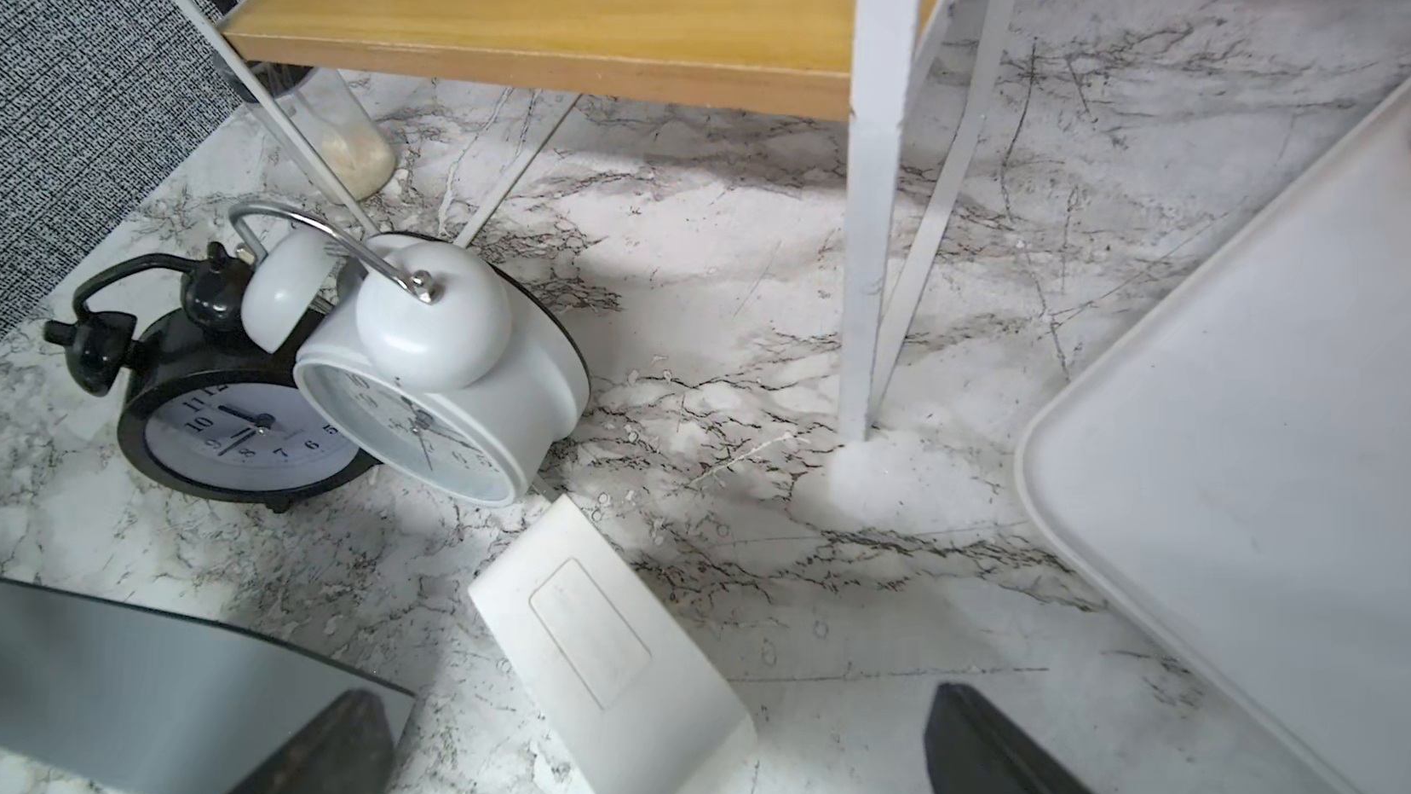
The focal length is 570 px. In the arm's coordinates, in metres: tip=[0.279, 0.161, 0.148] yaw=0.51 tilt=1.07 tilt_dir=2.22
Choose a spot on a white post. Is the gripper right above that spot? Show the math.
White post: at (884, 72)
Spot straight below the gripper: (718, 754)
Offset right in the picture: about 0.056 m
Offset up in the picture: about 0.111 m
Picture right, in the arm's axes = (cos(yaw), sin(yaw)) = (cos(0.51), sin(0.51)) = (0.873, 0.488)
Picture up, in the arm's axes = (-sin(yaw), cos(yaw)) = (-0.488, 0.873)
Move = offset right * picture right + offset up * picture up = 0.056 * (0.873, 0.488) + 0.111 * (-0.488, 0.873) = (-0.005, 0.124) m
New position = tip + move = (0.279, 0.161) + (-0.005, 0.124) = (0.274, 0.285) m
Distance to move = sqrt((-0.005)^2 + 0.124^2) = 0.124 m
Lined up (within 0.02 m)? 0.124 >= 0.02, so no
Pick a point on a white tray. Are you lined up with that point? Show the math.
White tray: at (1258, 470)
Spot straight below the gripper: (718, 754)
Offset right in the picture: about 0.192 m
Offset up in the picture: about 0.086 m
Picture right, in the arm's axes = (cos(yaw), sin(yaw)) = (cos(0.51), sin(0.51)) = (0.873, 0.488)
Picture up, in the arm's axes = (-sin(yaw), cos(yaw)) = (-0.488, 0.873)
Move = offset right * picture right + offset up * picture up = 0.192 * (0.873, 0.488) + 0.086 * (-0.488, 0.873) = (0.126, 0.169) m
New position = tip + move = (0.279, 0.161) + (0.126, 0.169) = (0.405, 0.330) m
Distance to move = sqrt(0.126^2 + 0.169^2) = 0.211 m
Lined up (within 0.02 m)? 0.211 >= 0.02, so no
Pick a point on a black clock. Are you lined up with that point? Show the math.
Black clock: at (225, 434)
Spot straight below the gripper: (718, 754)
Offset right in the picture: about -0.242 m
Offset up in the picture: about 0.132 m
Picture right, in the arm's axes = (cos(yaw), sin(yaw)) = (cos(0.51), sin(0.51)) = (0.873, 0.488)
Picture up, in the arm's axes = (-sin(yaw), cos(yaw)) = (-0.488, 0.873)
Move = offset right * picture right + offset up * picture up = -0.242 * (0.873, 0.488) + 0.132 * (-0.488, 0.873) = (-0.276, -0.003) m
New position = tip + move = (0.279, 0.161) + (-0.276, -0.003) = (0.003, 0.158) m
Distance to move = sqrt((-0.276)^2 + (-0.003)^2) = 0.276 m
Lined up (within 0.02 m)? 0.276 >= 0.02, so no
